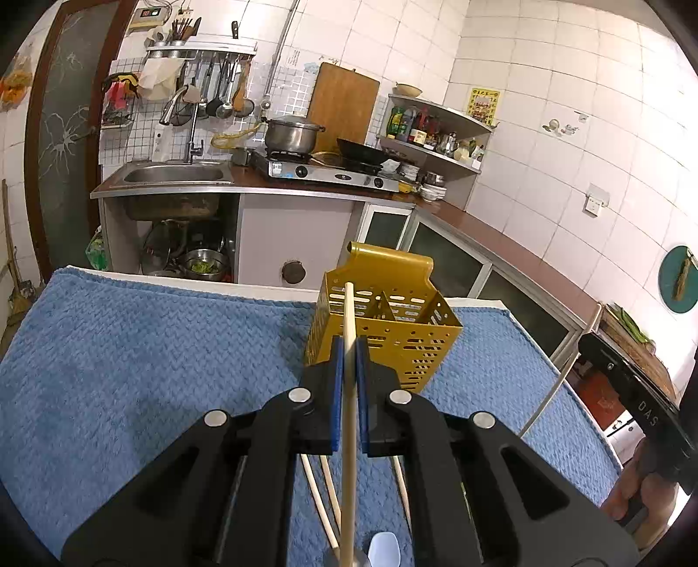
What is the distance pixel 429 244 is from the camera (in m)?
1.358

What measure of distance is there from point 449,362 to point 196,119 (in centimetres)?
138.6

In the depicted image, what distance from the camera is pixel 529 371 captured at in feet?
1.417

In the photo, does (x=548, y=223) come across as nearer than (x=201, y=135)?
No

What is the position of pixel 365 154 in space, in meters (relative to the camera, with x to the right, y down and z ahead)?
(0.087, -0.638, 1.291)

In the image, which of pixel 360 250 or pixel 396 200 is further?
pixel 396 200

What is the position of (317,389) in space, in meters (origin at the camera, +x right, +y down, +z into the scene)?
(-0.010, 0.036, 0.082)

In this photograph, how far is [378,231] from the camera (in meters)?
1.391

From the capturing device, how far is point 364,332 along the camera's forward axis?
0.251 metres

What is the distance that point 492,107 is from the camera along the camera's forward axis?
1401mm

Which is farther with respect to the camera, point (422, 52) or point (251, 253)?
point (422, 52)

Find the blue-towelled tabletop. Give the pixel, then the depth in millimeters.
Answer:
[131,358], 243 millimeters

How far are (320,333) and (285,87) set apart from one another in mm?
1496

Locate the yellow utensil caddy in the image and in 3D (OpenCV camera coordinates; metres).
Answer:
[384, 322], at (0.034, 0.042, 0.249)

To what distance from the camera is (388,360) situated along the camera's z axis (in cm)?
28.0

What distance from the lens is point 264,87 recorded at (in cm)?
113.3

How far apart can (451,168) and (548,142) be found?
0.774 meters

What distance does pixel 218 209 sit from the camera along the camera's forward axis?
1.048 m

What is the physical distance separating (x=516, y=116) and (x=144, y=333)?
2037 millimetres
